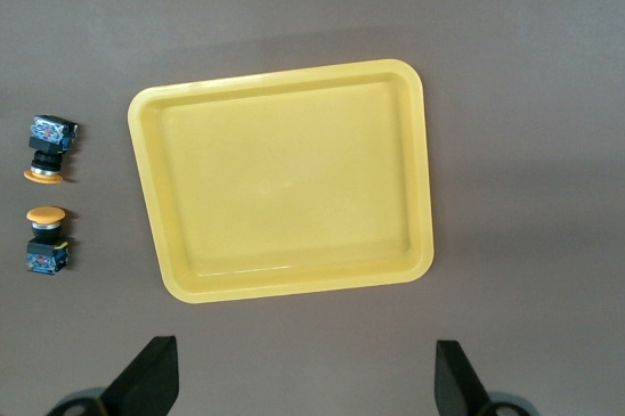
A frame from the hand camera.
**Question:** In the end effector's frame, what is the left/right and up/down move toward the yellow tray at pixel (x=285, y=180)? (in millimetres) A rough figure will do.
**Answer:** 52 to the left, 26 up

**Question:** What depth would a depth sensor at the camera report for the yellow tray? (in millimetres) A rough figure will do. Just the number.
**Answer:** 540

